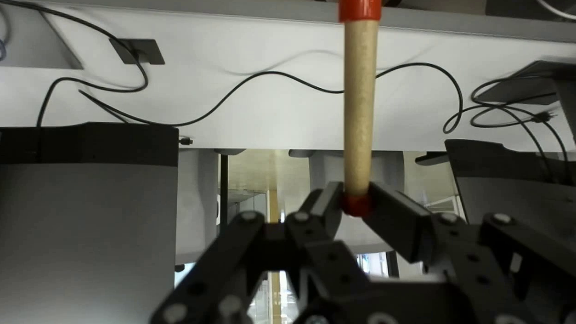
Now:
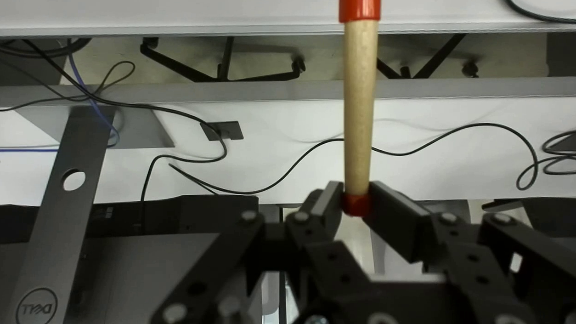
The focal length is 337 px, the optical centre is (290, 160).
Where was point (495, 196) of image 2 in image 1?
[426, 147]
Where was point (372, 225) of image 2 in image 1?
on the gripper
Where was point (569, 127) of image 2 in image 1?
[498, 73]
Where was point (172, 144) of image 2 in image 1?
[80, 66]
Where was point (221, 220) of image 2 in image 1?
[134, 150]
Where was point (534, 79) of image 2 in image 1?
[470, 16]
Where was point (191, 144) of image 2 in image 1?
[104, 68]
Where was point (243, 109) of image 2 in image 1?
[160, 24]
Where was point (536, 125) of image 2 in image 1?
[468, 69]
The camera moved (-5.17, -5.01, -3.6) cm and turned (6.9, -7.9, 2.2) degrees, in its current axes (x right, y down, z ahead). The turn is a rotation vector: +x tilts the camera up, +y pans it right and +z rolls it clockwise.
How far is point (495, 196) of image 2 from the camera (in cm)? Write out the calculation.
Same point in image 1: (426, 147)
Lens distortion: small
Without the rotation = (426, 147) rotated by (-6.9, 7.9, -2.2) degrees = (484, 182)
Parallax in y = 182 − 196 = -14 px
Pixels from centre = 182 − 160 = 22 px
Depth = (focal length × move down − pixels from centre × move ahead) ÷ parallax = (337 × (-5.01) − 22 × (-3.6)) ÷ (-14) = (-1688.37 − (-79.2)) ÷ (-14) = -1609.17 ÷ (-14) = 114.9 cm
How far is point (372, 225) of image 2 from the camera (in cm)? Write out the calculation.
Same point in image 1: it moves with the camera, so can't triangulate
Depth ≈ 15.8 cm
